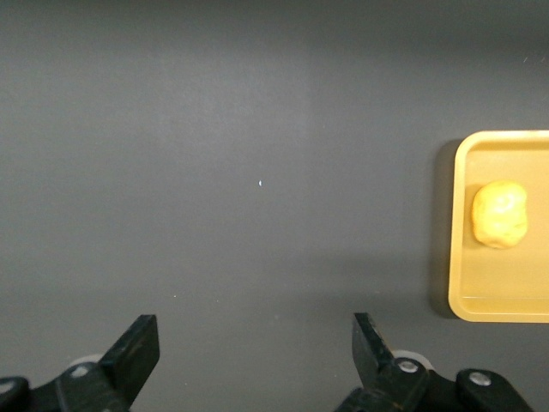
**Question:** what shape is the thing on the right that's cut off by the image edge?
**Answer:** It looks rectangular with rounded corners.

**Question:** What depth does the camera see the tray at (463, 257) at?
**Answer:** Its depth is about 485mm.

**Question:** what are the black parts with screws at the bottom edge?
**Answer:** The gripper's fingers

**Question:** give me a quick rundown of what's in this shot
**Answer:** A yellow tray holding a lumpy yellow object sits on a plain grey surface, with two black gripper fingers poking in at the bottom.

